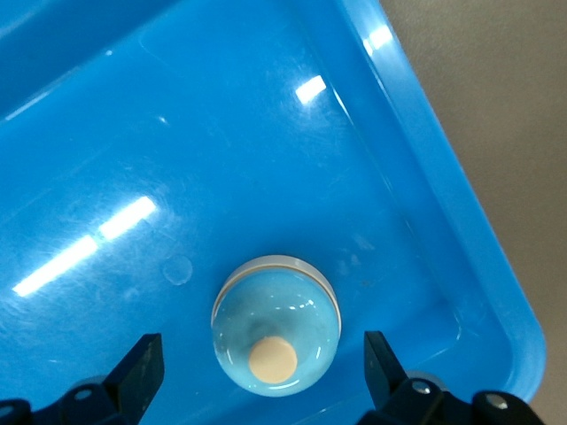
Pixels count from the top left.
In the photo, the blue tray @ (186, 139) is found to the left of the gripper.
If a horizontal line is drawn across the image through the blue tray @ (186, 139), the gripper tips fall below it.
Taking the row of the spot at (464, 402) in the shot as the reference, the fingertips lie above it.
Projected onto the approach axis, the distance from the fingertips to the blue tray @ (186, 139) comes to 0.6 inches.
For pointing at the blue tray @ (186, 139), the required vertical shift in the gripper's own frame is up.
